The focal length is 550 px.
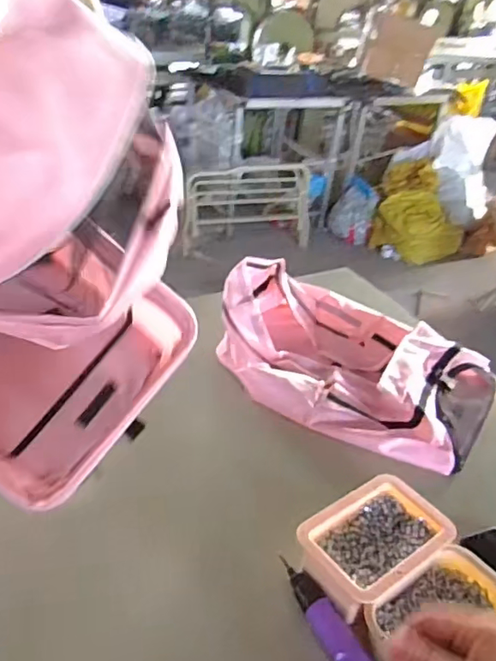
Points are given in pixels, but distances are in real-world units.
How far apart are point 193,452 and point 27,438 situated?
0.452m

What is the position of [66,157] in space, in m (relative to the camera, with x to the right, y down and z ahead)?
(-0.183, -0.173, 0.555)

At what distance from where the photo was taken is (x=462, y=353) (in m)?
1.203

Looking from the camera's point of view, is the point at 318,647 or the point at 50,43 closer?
the point at 50,43

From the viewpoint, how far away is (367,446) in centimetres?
102.2

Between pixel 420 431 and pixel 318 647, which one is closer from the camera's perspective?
pixel 318 647

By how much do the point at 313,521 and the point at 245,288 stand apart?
0.565 meters

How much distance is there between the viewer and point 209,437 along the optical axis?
123.6 cm

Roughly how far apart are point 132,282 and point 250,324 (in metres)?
0.492

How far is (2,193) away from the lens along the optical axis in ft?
1.769

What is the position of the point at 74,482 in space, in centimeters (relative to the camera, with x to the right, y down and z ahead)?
(-21.7, 19.2, 66.9)

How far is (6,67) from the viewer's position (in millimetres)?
529

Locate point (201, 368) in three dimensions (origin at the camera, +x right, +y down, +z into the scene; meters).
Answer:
(-0.106, 0.089, 1.247)

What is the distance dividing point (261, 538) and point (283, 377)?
1.164 ft

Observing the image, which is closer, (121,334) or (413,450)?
(121,334)

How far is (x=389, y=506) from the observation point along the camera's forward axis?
2.758 ft

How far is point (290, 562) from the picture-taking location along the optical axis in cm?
80.6

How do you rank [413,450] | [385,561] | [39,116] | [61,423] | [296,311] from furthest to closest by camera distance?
[296,311] > [413,450] > [61,423] > [385,561] > [39,116]

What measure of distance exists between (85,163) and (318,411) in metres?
0.680

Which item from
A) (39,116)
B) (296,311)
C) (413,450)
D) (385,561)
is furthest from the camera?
(296,311)

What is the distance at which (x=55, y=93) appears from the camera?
1.808ft

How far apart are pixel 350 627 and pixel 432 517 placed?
0.202 metres

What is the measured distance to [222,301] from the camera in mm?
1176
